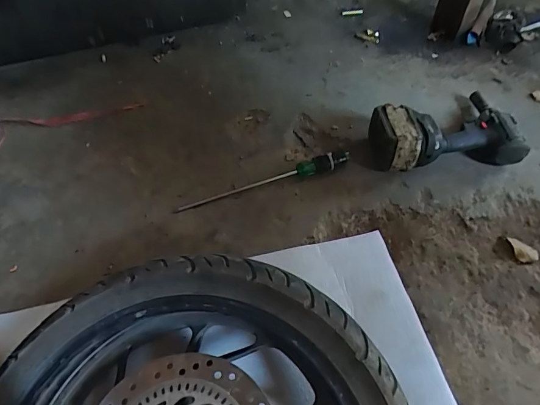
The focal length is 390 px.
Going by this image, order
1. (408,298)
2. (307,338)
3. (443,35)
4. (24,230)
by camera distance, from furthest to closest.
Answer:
(443,35)
(24,230)
(408,298)
(307,338)

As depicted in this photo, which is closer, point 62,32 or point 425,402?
point 425,402

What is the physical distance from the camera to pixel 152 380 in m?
0.45

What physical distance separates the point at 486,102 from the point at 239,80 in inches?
21.11

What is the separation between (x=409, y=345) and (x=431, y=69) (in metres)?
0.66

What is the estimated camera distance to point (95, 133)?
853 mm

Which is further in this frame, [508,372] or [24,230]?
[24,230]

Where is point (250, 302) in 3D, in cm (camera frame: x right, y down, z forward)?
(-2.4, 11.9, 46.7)

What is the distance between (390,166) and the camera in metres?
0.71

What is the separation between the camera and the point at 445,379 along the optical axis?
1.727ft

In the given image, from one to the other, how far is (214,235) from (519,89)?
74.0 cm

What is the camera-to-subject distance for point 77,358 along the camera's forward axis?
18.53 inches

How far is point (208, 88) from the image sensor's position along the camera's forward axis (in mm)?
945

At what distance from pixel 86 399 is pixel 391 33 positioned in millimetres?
997

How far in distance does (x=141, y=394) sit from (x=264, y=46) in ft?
2.85

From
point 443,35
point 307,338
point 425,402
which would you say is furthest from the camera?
point 443,35

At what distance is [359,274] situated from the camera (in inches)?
24.88

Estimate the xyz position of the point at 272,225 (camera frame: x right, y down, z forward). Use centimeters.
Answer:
(0.4, 4.1, 68.3)

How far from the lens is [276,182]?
0.73 m

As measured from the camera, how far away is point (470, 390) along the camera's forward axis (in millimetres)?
529

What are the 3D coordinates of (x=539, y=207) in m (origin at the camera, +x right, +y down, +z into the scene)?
(0.472, 0.009, 0.684)

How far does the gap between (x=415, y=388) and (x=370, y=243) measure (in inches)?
8.97

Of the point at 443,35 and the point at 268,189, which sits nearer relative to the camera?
the point at 268,189
